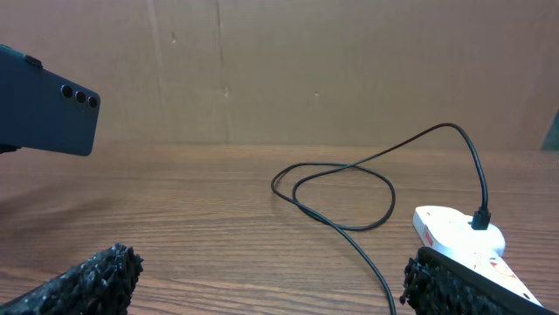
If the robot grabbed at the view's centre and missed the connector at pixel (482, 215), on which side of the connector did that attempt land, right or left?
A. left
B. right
A
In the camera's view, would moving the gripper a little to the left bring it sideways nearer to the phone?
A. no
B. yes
B
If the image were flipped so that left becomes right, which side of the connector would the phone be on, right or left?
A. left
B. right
B
